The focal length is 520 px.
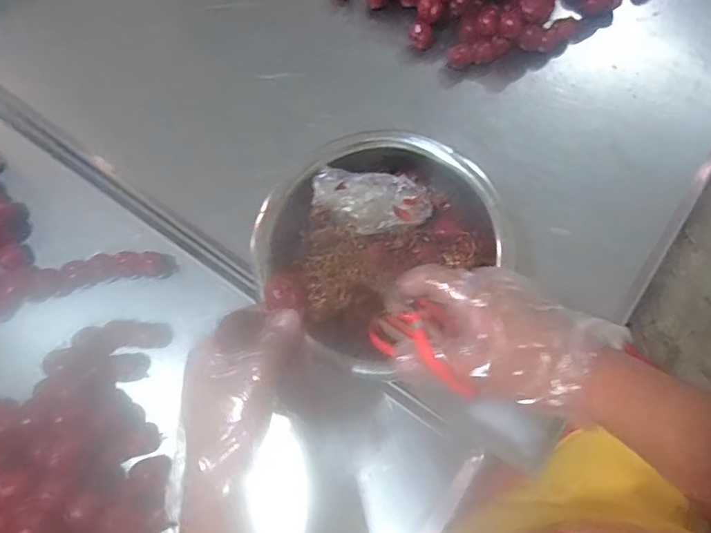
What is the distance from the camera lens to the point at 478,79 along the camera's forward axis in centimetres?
77.2

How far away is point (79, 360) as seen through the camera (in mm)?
628

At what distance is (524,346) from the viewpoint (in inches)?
14.96

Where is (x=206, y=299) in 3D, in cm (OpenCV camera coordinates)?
(-18.9, 4.3, 67.8)

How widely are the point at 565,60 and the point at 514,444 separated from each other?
57.6 centimetres

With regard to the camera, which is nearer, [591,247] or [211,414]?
[211,414]

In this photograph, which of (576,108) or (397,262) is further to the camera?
(576,108)

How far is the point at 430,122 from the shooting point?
29.86 inches

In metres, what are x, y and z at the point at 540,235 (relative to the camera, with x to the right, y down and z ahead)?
(0.266, -0.044, 0.724)

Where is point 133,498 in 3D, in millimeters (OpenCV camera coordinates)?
(-245, 258, 593)

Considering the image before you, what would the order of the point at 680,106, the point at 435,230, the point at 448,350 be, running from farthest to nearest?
the point at 680,106
the point at 435,230
the point at 448,350

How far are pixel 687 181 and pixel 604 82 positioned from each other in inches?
7.69

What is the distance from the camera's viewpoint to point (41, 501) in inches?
21.05

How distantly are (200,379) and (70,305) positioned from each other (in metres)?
0.36

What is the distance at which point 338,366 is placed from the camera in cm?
57.3

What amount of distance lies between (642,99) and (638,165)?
113mm

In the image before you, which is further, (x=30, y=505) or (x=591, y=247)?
(x=591, y=247)

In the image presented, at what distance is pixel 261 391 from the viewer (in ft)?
1.37

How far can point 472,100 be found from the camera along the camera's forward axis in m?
0.76

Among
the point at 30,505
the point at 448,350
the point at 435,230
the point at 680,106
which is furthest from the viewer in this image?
the point at 680,106

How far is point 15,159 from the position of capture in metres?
0.77

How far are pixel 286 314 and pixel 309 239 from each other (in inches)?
9.32

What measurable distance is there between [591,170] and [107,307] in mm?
688
